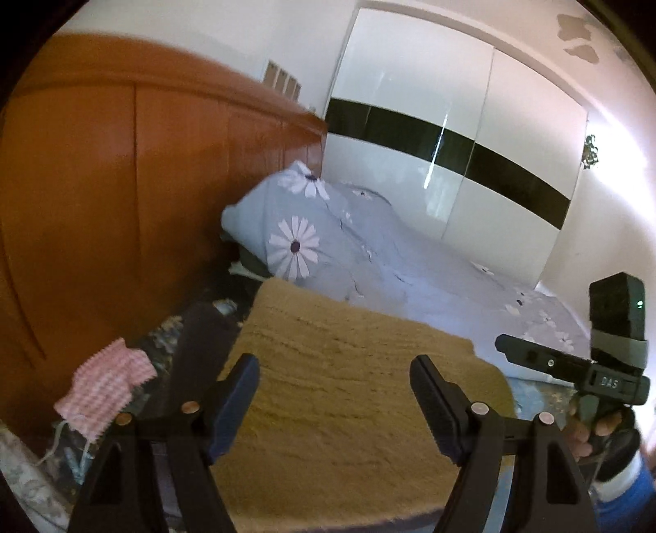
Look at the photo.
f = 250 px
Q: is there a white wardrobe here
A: Yes
